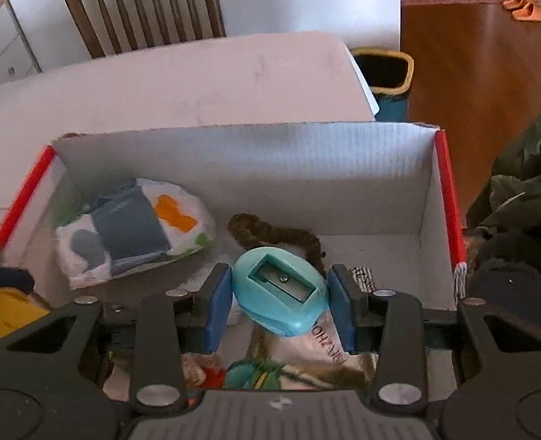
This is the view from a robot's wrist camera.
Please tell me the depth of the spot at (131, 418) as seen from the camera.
5.5 cm.

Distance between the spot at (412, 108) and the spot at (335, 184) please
139.9 cm.

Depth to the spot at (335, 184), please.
27.2 cm.

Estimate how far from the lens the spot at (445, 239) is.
19.7 cm.

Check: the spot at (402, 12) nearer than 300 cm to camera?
Yes.

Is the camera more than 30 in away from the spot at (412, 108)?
Yes.

